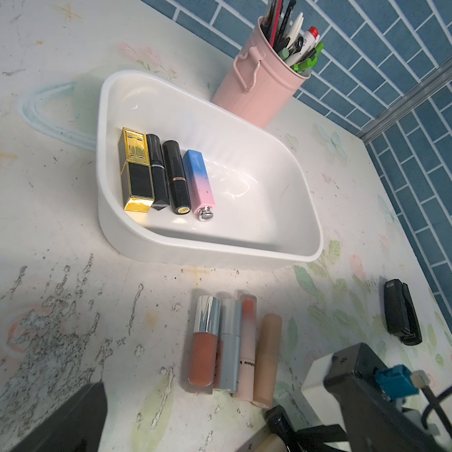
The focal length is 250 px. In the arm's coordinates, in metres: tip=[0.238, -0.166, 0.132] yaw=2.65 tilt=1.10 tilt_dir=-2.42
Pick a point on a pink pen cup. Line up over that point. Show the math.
Pink pen cup: pixel (259, 85)
Spot straight below the gripper: (125, 391)
Offset right in the image ≈ 0.088 m
Offset up in the image ≈ 0.324 m
Image right, in the arm's axes = (cos(yaw), sin(yaw)) = (cos(2.65), sin(2.65)) = (-0.882, 0.472)
Image up, in the arm's axes = (-sin(yaw), cos(yaw)) = (-0.472, -0.882)
Move = offset right · image right + offset up · image up = 0.088 · (-0.882, 0.472) + 0.324 · (-0.472, -0.882) = (-0.231, -0.244) m
New position = tip + move = (0.238, -0.166) + (-0.231, -0.244) = (0.007, -0.410) m
Length of the move = √((-0.231)² + (-0.244)²) = 0.336 m
Lined up to begin with (within 0.02 m)? 0.336 ≥ 0.02, so no
